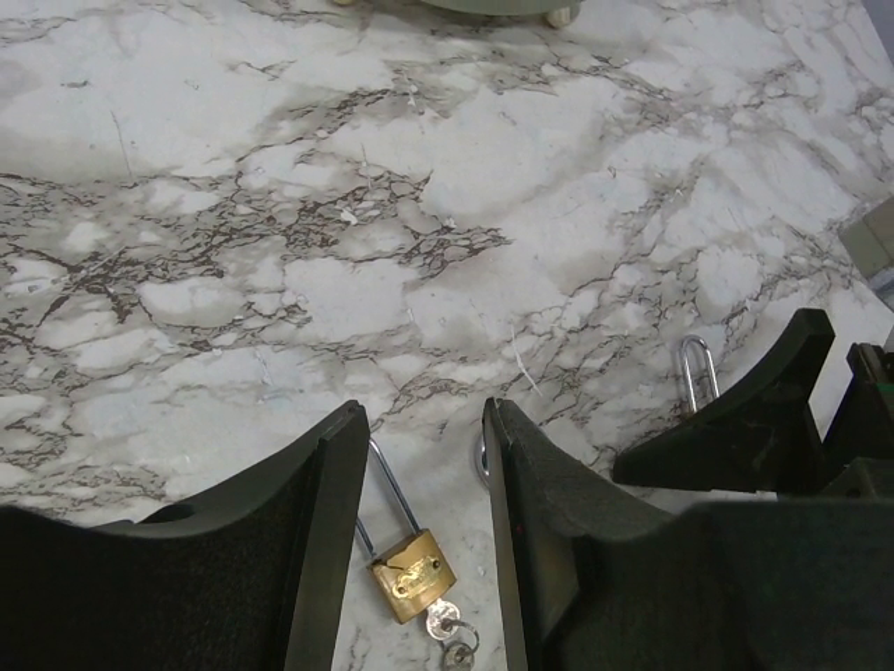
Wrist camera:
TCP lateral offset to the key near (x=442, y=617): Right: 0.3 centimetres
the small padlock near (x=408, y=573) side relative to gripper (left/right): Left
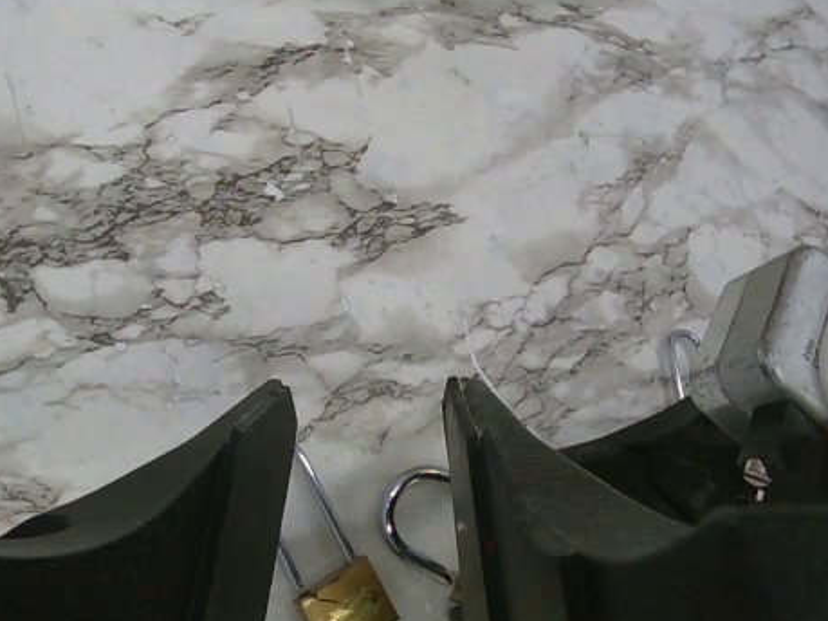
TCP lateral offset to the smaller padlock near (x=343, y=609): Left: 1.4 centimetres
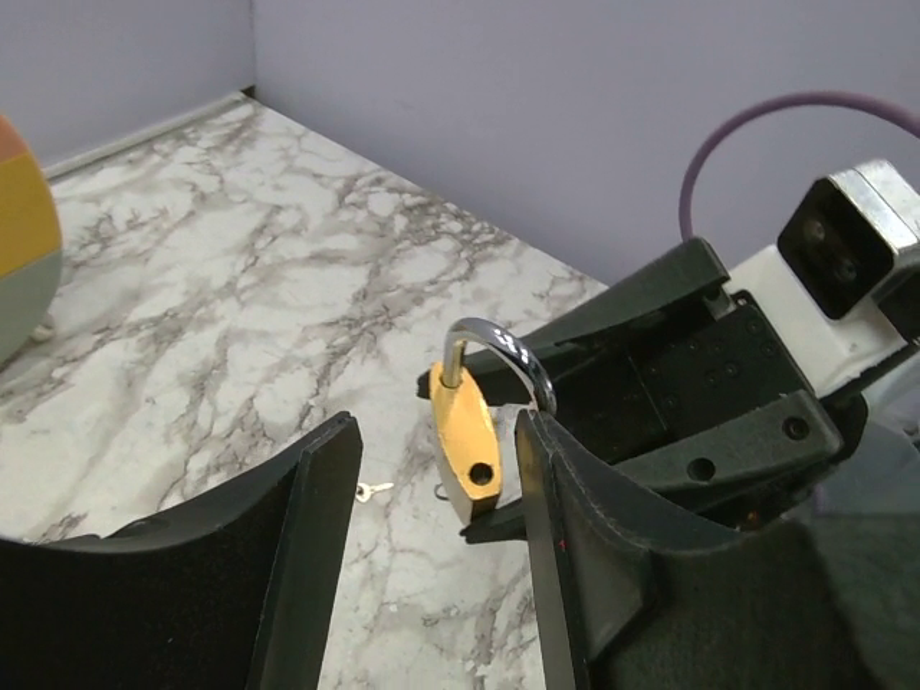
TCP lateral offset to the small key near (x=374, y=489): Left: 6.8 centimetres
